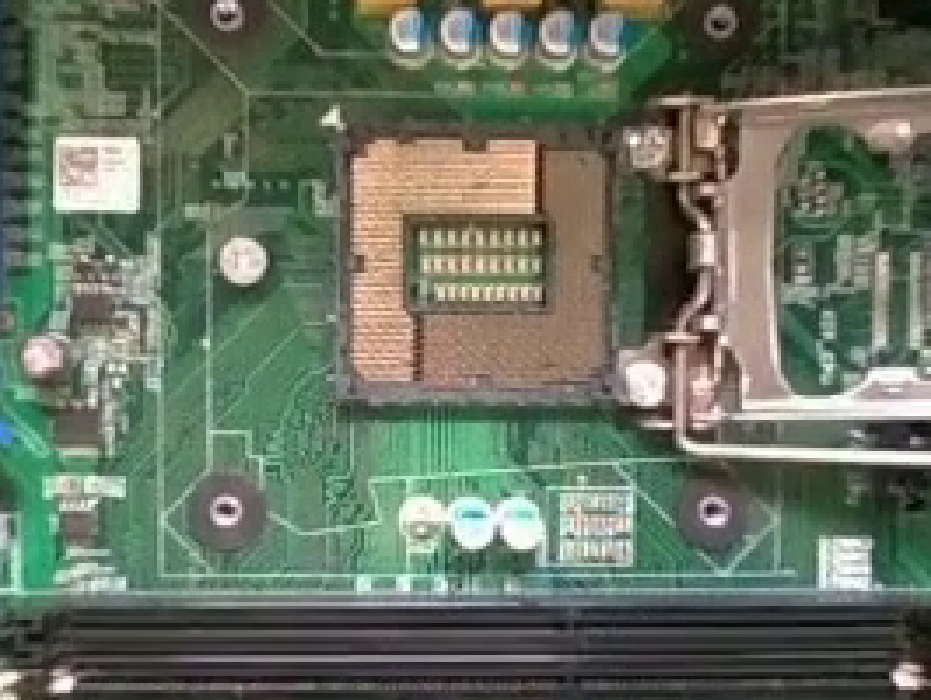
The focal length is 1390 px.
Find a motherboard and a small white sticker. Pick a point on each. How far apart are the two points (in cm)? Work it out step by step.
Motherboard: at (341, 418), depth ≈ 21.3 cm
Small white sticker: at (96, 169), depth ≈ 21.0 cm
Difference in the image plane ≈ 5.3 cm
Depth difference = 21.3 − 21.0 = 0.3 cm
Distance = √(difference in the image plane² + depth difference²) = √(5.3² + 0.3²) = 5.3 cm
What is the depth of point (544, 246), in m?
0.21
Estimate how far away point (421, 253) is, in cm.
21.2
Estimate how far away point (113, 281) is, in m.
0.21
